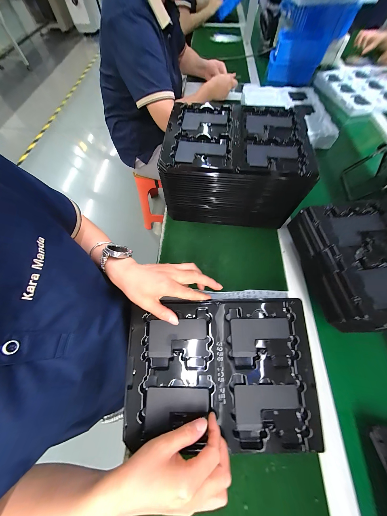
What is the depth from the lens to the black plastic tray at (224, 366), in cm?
27.0
